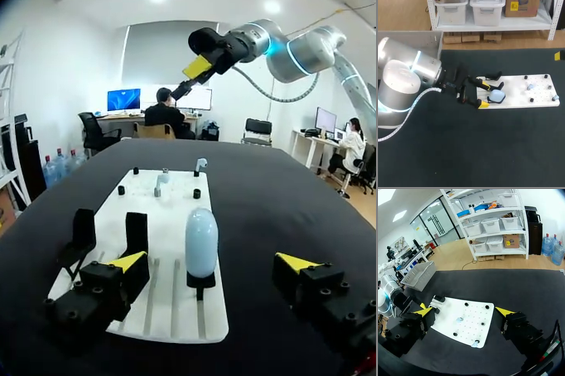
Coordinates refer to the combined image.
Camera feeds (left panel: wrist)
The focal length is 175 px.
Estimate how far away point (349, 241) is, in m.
0.198
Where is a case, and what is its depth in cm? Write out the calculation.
Position in the image: (200, 239)
Edges: (186, 242), (218, 243)
Size in pixels = √((218 − 186)² + (243 − 242)²) = 32 px
True size ≈ 2.2 cm
Distance = focal length × true size / size in pixels = 175 × 2.2 / 32 = 12.0 cm
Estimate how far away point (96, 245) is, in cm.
15.4
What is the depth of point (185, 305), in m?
0.115
